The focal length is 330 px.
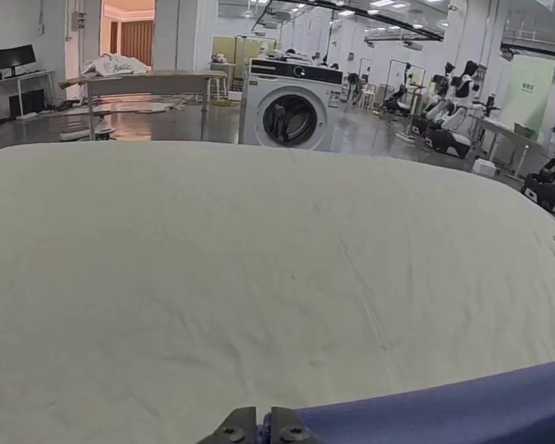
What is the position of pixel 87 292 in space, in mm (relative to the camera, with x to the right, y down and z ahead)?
(-229, 80, 341)

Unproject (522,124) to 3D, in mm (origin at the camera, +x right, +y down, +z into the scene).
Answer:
(4020, -1763, 4286)

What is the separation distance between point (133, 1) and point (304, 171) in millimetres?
7189

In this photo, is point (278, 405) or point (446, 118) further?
point (446, 118)

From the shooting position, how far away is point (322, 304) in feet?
1.272

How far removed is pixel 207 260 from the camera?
0.435m

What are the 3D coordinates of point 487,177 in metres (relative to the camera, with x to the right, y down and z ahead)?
(2.997, -0.737, 4.049)

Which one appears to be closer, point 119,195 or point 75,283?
point 75,283

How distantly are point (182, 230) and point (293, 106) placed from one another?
1.779 m

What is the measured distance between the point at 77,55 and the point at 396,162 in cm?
681.1

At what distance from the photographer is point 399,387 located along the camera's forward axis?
0.286m

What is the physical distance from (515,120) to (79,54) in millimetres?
8144

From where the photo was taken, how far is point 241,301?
0.371 metres

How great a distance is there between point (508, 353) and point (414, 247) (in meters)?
0.253

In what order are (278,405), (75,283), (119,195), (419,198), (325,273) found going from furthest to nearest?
(419,198)
(119,195)
(325,273)
(75,283)
(278,405)

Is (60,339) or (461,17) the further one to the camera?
(461,17)

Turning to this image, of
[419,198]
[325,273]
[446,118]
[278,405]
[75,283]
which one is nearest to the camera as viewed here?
[278,405]

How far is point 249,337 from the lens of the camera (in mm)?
323

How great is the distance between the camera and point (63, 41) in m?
4.654

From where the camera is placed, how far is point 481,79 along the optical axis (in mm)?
5905

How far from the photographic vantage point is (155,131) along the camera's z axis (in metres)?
3.586

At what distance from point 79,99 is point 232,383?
6.981 m

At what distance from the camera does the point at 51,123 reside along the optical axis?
151.28 inches
